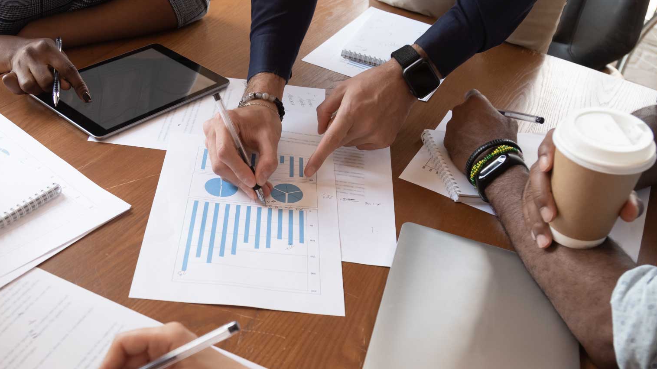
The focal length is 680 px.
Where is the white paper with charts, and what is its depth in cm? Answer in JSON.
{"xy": [241, 237], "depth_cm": 69.4}
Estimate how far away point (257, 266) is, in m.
0.664
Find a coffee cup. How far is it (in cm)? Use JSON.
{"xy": [596, 173], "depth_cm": 57.9}
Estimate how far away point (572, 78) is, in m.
1.029
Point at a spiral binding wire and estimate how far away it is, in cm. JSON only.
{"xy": [4, 219], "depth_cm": 68.2}
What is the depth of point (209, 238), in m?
0.688
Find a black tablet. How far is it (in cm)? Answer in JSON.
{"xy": [134, 89], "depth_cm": 91.5}
